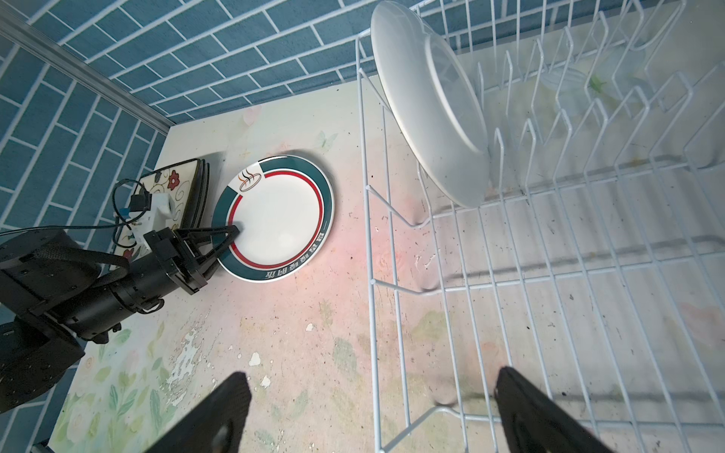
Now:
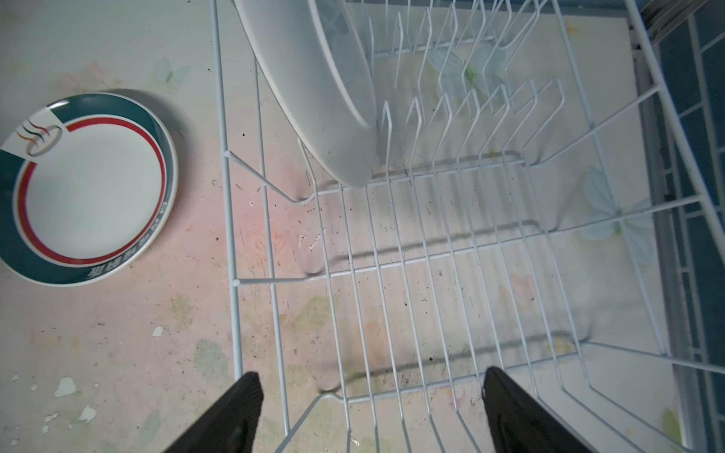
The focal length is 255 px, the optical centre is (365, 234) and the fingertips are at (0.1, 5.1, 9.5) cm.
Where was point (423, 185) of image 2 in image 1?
[543, 203]
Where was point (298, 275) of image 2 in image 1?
[415, 290]
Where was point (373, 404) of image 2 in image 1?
[492, 429]
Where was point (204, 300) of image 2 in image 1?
[341, 306]
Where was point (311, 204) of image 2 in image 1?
[426, 228]
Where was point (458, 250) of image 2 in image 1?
[593, 270]
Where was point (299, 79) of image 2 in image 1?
[422, 124]
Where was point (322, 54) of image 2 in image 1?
[439, 103]
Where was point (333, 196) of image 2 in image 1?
[447, 219]
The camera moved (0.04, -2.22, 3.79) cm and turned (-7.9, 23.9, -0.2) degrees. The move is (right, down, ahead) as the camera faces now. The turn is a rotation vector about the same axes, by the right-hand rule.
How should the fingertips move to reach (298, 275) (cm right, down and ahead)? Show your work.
Same point in image 1: (415, 290)
Lens distortion: small, but non-square pixels can throw off triangulation
Depth ≈ 28.1 cm
Right of the camera ≈ -7.4 cm
Down from the camera ≈ 4.2 cm
From the fingertips = (right, down, depth) - fingertips = (-7.4, 4.2, 28.1) - (0.1, 5.1, 9.5) = (-7.5, -0.9, 18.6) cm
Between the fingers? no
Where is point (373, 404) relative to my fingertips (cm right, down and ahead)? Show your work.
Same point in image 1: (492, 429)
Lens distortion: small
With the camera's turn undone = (492, 429) rotated by (7.9, -23.9, 0.2) degrees = (371, 363)
Disparity in y = 363 - 404 = -41 px
Pixels from centre = 363 - 234 = 129 px
Depth = (focal length * move down - pixels from centre * move ahead) / disparity = (255 * (-2.22) - 129 * 3.79) / (-41) = (-566.1 - 488.91) / (-41) = -1055.01 / (-41) = 25.7 cm
Right of the camera ≈ 0.7 cm
Down from the camera ≈ 16.0 cm
From the fingertips = (right, down, depth) - fingertips = (0.7, 16.0, 25.7) - (0.1, 5.1, 9.5) = (0.6, 10.9, 16.2) cm
Between the fingers? no
